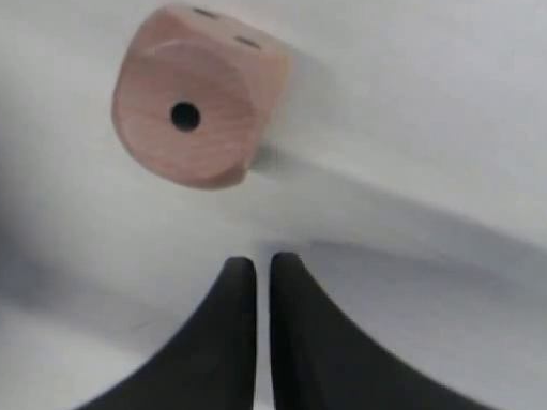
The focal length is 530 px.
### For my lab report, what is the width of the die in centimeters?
2.8

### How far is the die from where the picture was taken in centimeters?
9.4

